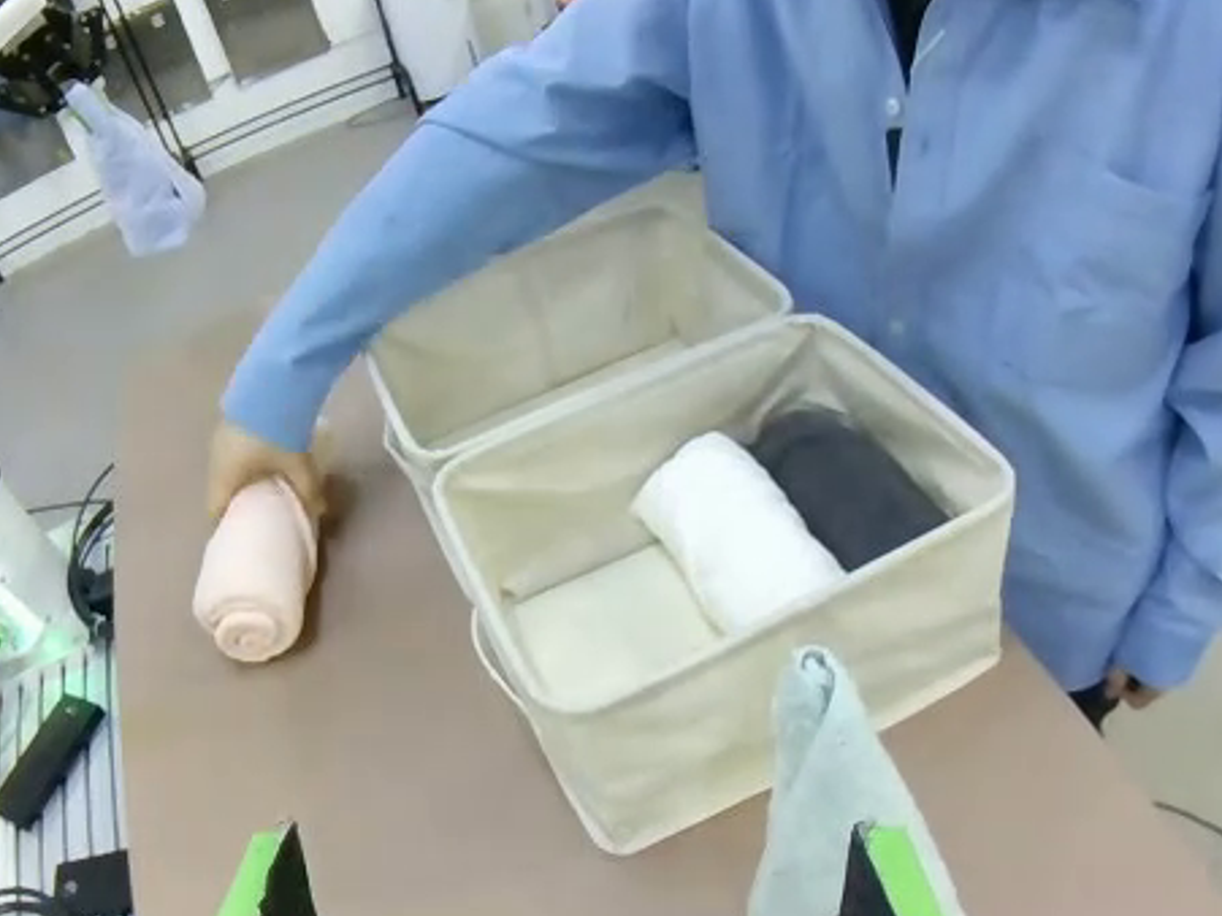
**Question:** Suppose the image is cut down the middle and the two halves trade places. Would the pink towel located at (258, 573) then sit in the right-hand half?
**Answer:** yes

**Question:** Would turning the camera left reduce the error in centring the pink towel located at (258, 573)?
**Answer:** yes

